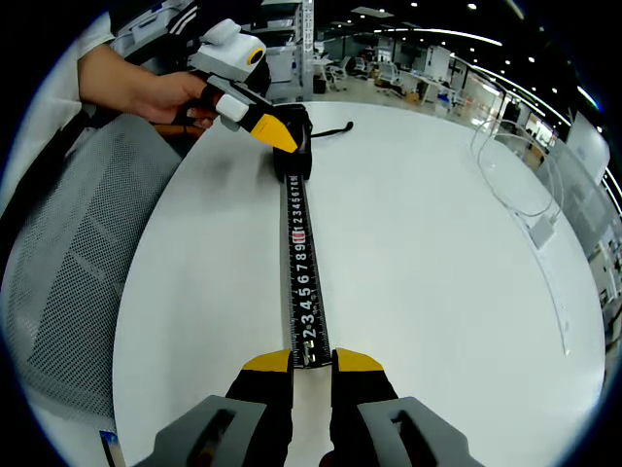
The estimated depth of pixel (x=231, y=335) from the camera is 5.4 in.
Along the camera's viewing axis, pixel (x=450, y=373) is 4.6 in out.
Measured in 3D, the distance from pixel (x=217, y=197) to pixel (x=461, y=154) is 18.3 in.
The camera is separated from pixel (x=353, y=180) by 9.7 in.
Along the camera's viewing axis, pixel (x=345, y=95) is 114.4 in out.
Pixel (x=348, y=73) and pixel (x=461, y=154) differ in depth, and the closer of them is pixel (x=461, y=154).
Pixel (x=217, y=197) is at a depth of 9.1 in.
